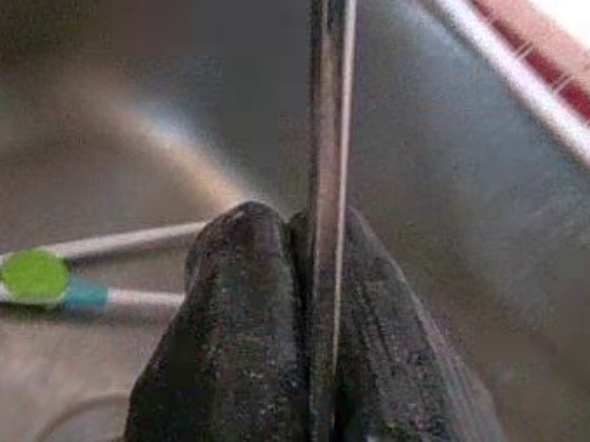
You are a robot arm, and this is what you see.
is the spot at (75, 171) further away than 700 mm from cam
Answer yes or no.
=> No.
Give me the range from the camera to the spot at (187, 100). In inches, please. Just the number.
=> 13.6
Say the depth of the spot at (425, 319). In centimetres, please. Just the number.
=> 7.0
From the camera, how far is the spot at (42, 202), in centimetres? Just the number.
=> 30.3
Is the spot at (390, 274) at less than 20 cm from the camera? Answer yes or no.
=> Yes.
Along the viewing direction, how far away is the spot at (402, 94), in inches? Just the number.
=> 11.8
